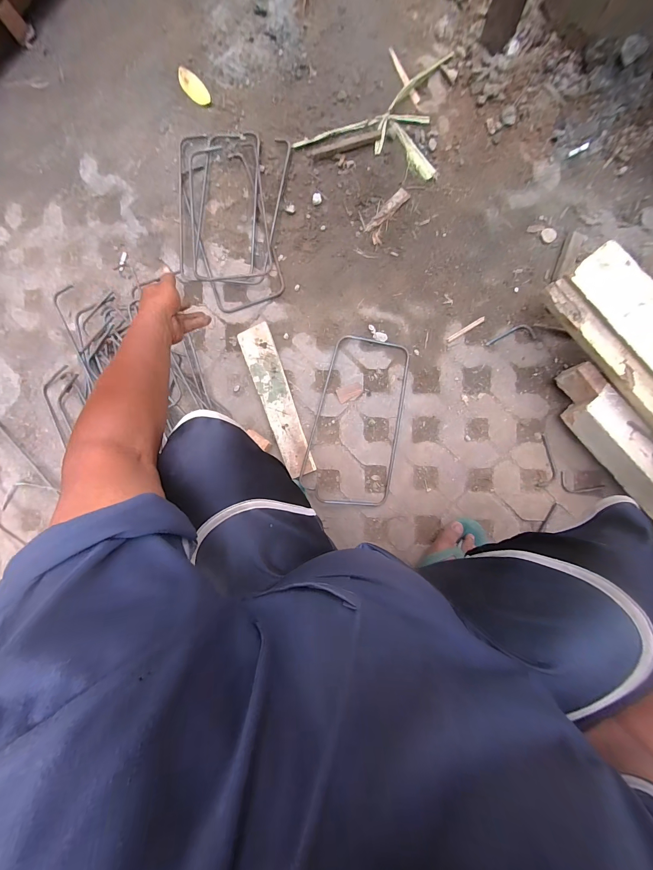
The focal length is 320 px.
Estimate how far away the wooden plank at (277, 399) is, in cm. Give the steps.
Edge pixels: (250, 327), (301, 474)
Real size ≈ 34.8 cm
Apparent size = √((301 − 250)² + (474 − 327)²) = 156 px
Depth = focal length × real size / apparent size = 320 × 34.8 / 156 = 71.4 cm
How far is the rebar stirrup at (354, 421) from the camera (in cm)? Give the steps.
Edge pixels: (369, 338), (339, 507)
Real size ≈ 37.7 cm
Apparent size = √((369 − 339)² + (507 − 338)²) = 172 px
Depth = focal length × real size / apparent size = 320 × 37.7 / 172 = 70.1 cm
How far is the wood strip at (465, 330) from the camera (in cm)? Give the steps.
Edge pixels: (446, 342), (485, 318)
Real size ≈ 9.7 cm
Apparent size = √((485 − 446)² + (342 − 318)²) = 46 px
Depth = focal length × real size / apparent size = 320 × 9.7 / 46 = 67.5 cm
